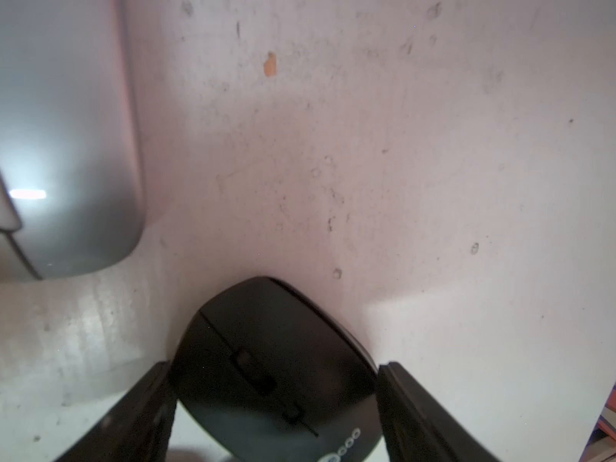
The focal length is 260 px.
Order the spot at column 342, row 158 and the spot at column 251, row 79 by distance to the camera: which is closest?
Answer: The spot at column 251, row 79
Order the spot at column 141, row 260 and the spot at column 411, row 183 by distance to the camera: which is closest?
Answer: The spot at column 141, row 260
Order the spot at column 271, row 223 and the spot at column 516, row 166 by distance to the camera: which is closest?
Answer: The spot at column 271, row 223
